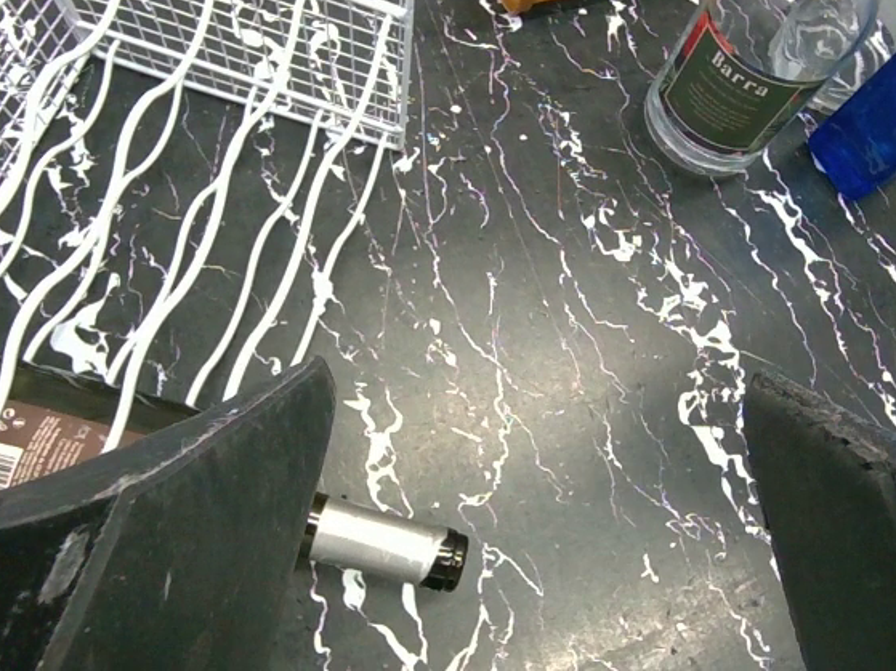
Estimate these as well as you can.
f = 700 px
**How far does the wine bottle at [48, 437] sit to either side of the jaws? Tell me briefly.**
Probably 0.196 m to the left.

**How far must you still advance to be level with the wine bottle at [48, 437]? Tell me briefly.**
0.049 m along the approach axis.

